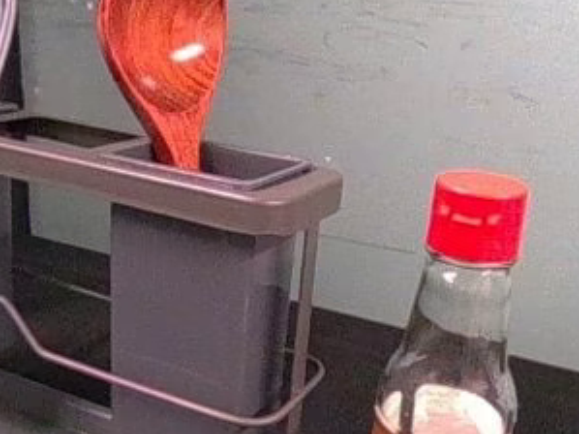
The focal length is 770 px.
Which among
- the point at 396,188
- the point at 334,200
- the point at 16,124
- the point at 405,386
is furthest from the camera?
the point at 396,188

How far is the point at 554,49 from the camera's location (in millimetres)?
740

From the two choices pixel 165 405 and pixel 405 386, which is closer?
pixel 405 386

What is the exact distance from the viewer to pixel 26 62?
3.226 feet

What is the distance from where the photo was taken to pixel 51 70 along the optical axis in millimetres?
972

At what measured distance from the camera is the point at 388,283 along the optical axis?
34.10 inches

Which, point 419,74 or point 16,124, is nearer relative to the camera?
point 16,124

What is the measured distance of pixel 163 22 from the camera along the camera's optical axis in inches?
11.42

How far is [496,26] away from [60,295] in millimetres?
486

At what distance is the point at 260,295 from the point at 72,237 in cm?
80.9

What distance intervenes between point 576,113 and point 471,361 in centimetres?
56.7

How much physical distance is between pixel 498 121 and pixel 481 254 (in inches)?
22.52

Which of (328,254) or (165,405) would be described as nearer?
(165,405)

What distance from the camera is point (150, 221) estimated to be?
0.880ft

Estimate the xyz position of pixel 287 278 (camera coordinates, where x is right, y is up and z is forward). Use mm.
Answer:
(-1, -22, 276)

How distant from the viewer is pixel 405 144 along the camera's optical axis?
0.819m

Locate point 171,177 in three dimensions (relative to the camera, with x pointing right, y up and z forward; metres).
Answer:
(-0.040, 0.013, 0.255)

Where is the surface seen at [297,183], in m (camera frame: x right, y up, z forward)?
(0.002, 0.011, 0.261)

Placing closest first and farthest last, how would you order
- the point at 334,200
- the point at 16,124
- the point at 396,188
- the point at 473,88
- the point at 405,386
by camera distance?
1. the point at 405,386
2. the point at 334,200
3. the point at 16,124
4. the point at 473,88
5. the point at 396,188

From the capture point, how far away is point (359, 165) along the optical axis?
84.5 cm

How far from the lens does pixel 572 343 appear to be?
2.632 feet

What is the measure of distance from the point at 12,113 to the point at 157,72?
90 mm

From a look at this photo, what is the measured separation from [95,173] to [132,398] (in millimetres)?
90
